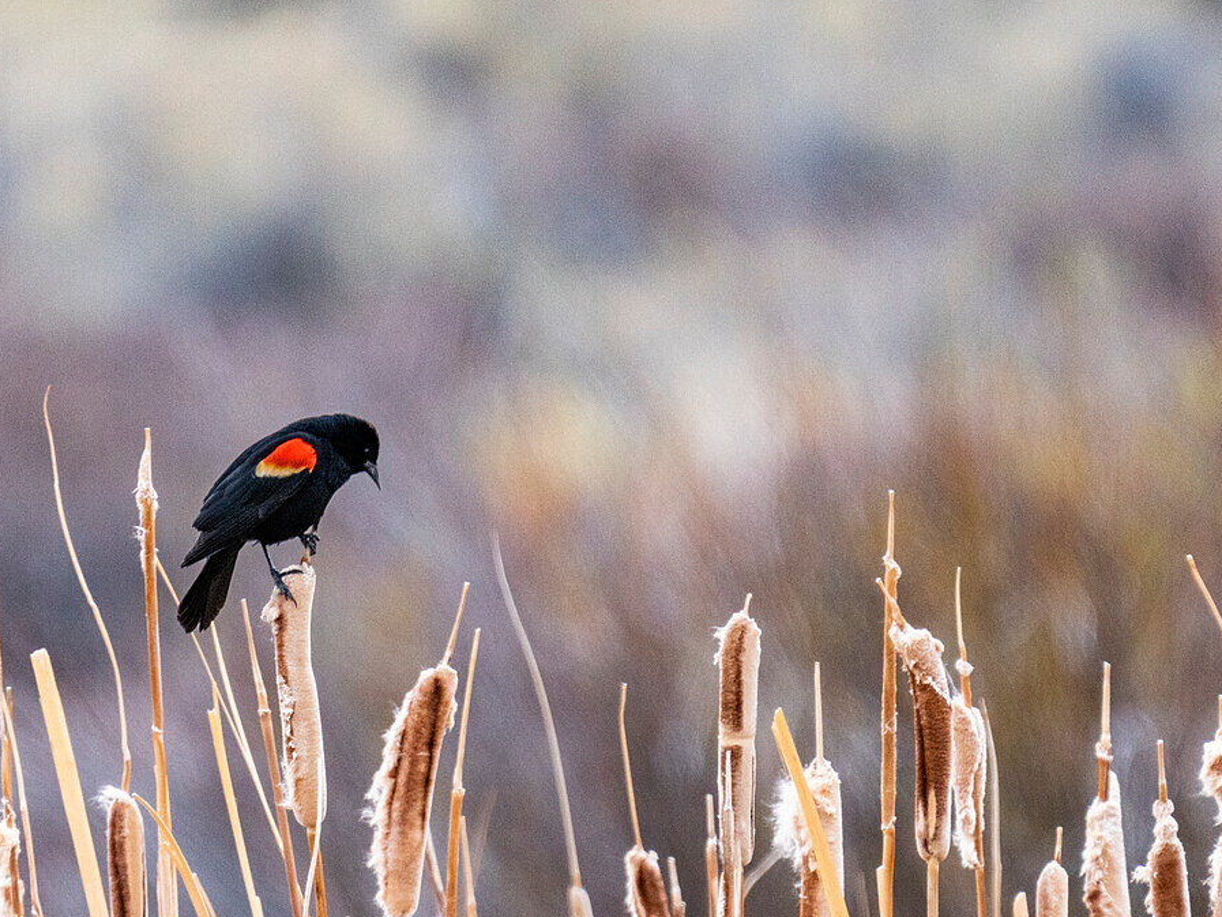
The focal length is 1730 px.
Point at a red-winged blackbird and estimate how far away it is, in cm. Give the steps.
Pixel: (273, 502)
Opposite edges: (177, 616), (356, 416)
Apparent size = √((356 − 177)² + (616 − 416)²) = 268 px
True size ≈ 19.7 cm
Distance = focal length × true size / apparent size = 1730 × 19.7 / 268 = 127.2 cm
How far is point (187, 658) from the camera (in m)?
1.528
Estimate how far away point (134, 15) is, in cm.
150.5
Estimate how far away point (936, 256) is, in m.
1.541
